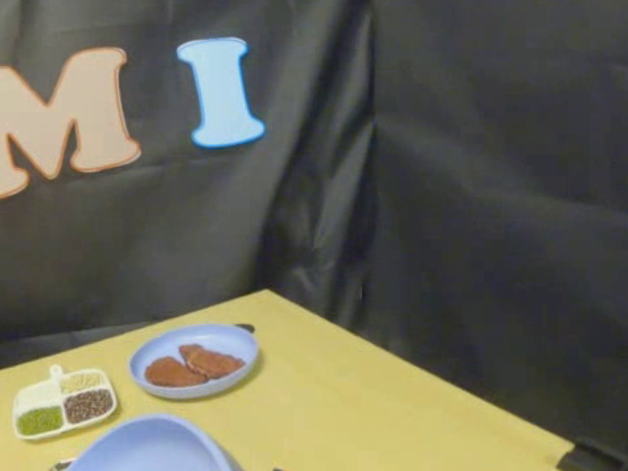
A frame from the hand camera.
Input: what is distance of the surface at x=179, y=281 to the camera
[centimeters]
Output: 93.4 centimeters.
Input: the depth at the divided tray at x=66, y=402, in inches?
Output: 19.5 inches.
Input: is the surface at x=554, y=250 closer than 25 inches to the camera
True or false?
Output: False.
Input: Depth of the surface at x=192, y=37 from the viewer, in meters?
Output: 0.902 meters.
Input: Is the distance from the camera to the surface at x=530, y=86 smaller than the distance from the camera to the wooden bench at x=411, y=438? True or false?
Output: False.
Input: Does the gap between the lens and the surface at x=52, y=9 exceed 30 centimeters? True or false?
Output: True.
